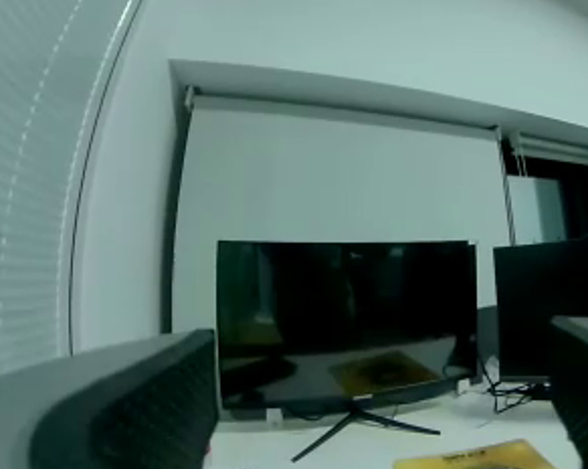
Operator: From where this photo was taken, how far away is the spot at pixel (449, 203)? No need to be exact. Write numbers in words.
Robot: one hundred one centimetres
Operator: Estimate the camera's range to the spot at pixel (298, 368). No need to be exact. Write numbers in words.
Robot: sixty-four centimetres
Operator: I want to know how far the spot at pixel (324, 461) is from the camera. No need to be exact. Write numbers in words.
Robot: fifty-seven centimetres
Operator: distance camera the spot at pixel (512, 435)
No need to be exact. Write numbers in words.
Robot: fifty centimetres
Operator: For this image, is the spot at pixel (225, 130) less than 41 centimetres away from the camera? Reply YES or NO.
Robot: NO
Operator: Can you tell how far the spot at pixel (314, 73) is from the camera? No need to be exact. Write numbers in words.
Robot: eighty-seven centimetres
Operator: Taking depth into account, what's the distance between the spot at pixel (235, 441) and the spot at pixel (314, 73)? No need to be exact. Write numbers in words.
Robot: one hundred centimetres
